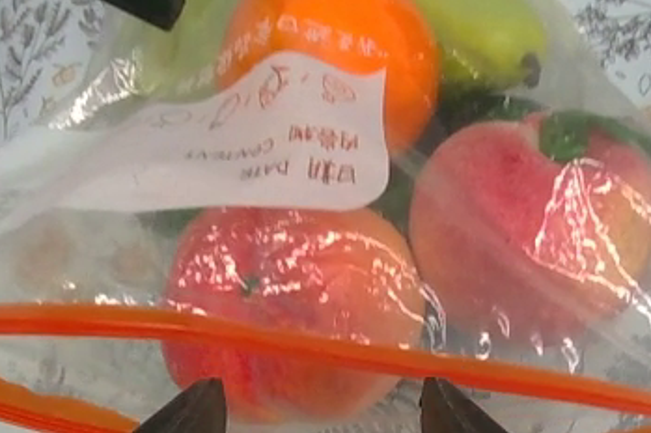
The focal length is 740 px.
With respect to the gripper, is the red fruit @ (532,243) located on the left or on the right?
right
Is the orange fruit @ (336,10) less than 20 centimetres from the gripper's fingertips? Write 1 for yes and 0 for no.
1
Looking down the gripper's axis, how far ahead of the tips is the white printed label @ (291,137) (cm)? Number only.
7.1
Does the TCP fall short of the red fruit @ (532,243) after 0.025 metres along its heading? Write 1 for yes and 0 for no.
1
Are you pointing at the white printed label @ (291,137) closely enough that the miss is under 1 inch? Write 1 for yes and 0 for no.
1
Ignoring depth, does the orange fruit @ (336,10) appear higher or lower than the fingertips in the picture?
higher
